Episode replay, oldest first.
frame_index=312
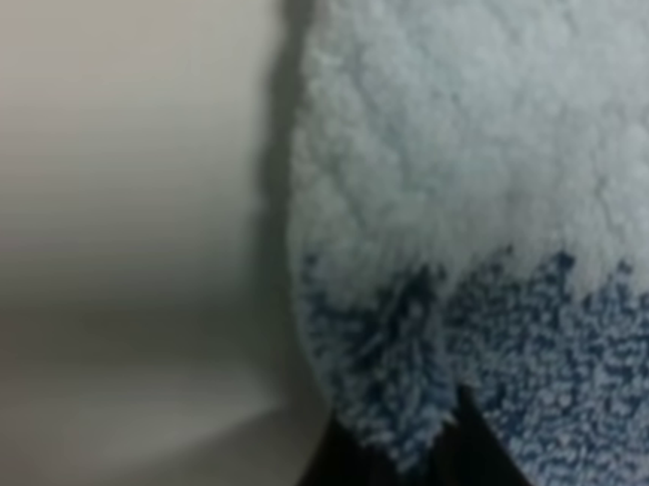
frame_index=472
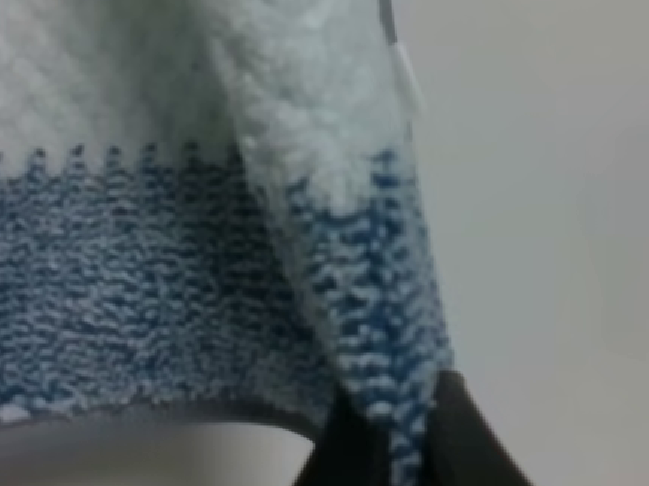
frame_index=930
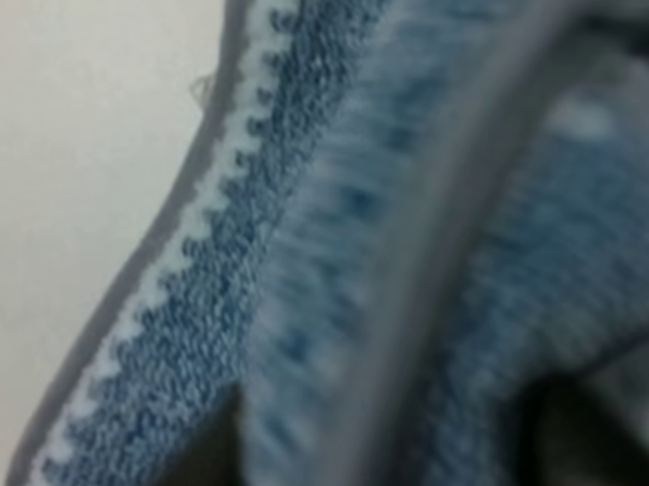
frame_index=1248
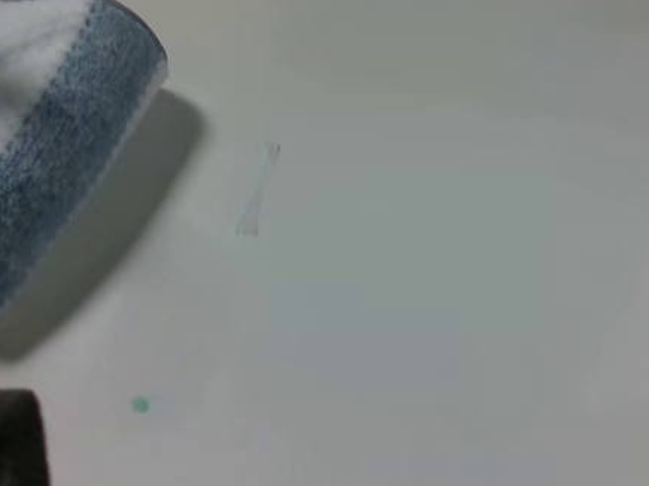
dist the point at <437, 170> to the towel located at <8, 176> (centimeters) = 22.6
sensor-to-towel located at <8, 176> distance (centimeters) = 40.1
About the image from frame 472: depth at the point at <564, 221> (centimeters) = 27.8
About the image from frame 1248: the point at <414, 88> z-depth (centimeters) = 54.5
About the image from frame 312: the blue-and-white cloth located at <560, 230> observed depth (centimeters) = 10.4
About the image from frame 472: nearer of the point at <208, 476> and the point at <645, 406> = point at <208, 476>
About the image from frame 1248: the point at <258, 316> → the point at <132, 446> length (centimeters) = 8.4
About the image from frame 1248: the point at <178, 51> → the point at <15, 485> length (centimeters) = 47.1
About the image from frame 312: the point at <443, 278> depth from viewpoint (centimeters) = 10.4
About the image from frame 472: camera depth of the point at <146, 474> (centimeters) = 23.9
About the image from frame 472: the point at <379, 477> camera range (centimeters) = 9.3
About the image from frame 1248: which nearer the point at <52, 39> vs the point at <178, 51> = point at <52, 39>
